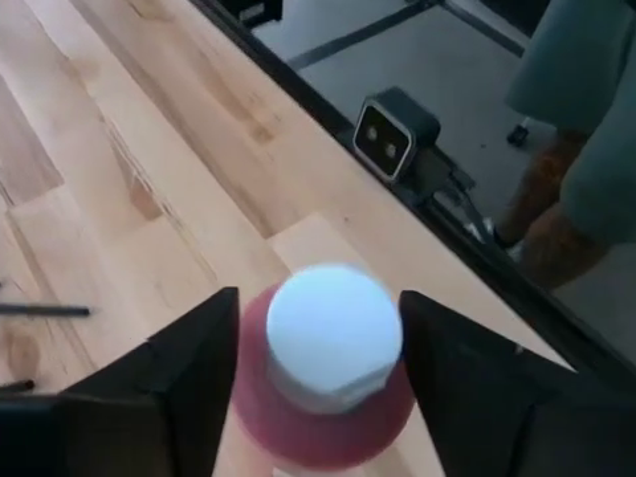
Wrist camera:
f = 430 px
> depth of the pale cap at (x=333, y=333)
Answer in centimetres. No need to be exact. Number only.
9
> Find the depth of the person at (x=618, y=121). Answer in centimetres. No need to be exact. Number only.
59
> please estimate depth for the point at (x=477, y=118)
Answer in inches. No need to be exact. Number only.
59
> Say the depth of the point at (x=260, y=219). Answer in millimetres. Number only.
292
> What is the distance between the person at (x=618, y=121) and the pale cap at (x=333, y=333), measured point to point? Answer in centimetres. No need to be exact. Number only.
66
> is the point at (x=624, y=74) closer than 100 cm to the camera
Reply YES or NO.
YES
